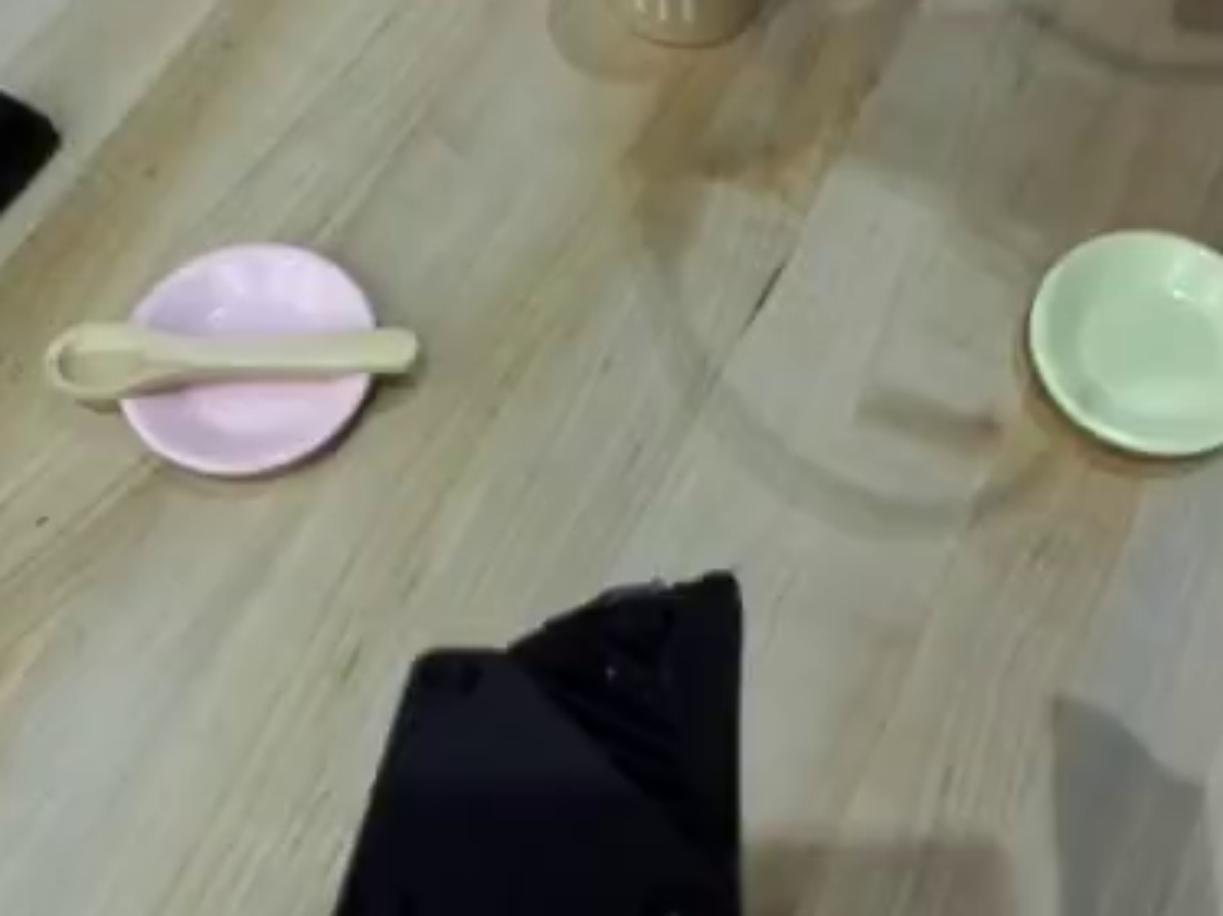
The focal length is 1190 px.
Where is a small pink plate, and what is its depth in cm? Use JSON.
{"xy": [237, 430], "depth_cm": 36.5}
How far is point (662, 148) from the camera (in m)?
0.411
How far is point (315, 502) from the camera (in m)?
0.363
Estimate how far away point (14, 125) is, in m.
0.394
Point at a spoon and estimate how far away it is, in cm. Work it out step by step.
Pixel: (112, 364)
Edge pixels: (47, 363), (416, 363)
Size in pixels = 416 - 47 = 369 px
Actual size: about 11.2 cm
Depth = focal length * actual size / size in pixels = 1190 * 11.2 / 369 = 36.1 cm
